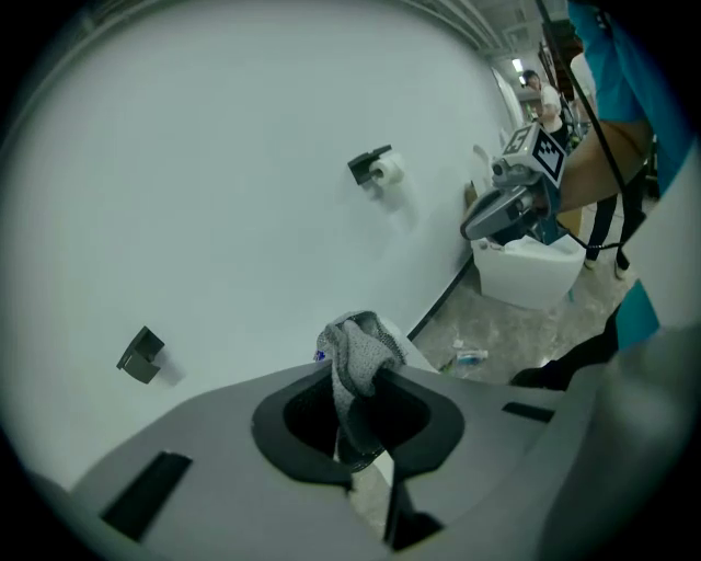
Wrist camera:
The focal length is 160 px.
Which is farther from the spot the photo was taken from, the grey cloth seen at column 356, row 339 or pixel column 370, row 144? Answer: pixel column 370, row 144
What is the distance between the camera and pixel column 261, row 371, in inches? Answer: 23.7 in
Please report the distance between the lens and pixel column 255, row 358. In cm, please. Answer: 58.1 cm
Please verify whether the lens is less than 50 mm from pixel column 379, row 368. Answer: no
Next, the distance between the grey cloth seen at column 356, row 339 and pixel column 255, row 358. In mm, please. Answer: 682 mm
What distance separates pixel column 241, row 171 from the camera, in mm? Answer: 412 mm
